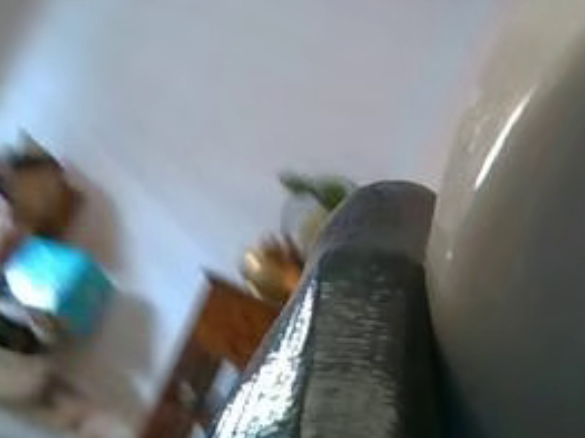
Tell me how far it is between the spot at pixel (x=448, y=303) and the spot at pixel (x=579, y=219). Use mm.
12 millimeters or so.
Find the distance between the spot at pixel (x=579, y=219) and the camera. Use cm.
The camera is 5.9 centimeters from the spot at pixel (x=579, y=219).
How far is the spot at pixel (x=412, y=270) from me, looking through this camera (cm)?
Approximately 6.9 centimeters.
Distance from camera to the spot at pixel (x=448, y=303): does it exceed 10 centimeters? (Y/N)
N.
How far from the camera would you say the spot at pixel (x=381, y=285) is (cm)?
6.7 centimeters, roughly.
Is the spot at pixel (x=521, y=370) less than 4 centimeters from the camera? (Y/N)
N.
